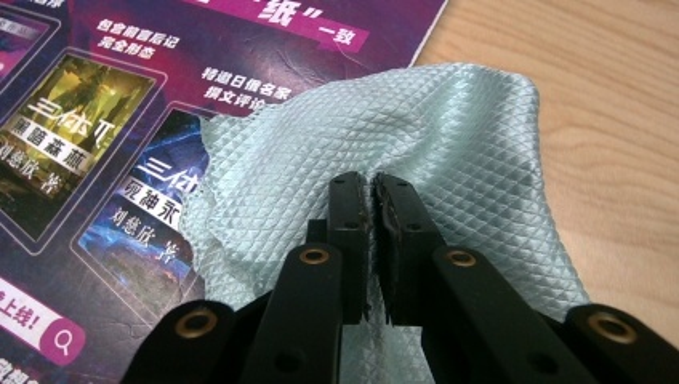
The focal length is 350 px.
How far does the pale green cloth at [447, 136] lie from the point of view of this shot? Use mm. Roughly 104 mm from the viewpoint.
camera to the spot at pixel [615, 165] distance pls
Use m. Approximately 0.122 m.
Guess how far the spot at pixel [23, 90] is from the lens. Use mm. Estimated at 119 mm.
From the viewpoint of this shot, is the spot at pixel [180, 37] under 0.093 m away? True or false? false
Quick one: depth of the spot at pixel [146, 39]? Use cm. The depth is 12.3 cm.
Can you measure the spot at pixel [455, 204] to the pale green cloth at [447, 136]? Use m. Roughly 0.021 m in a straight line.
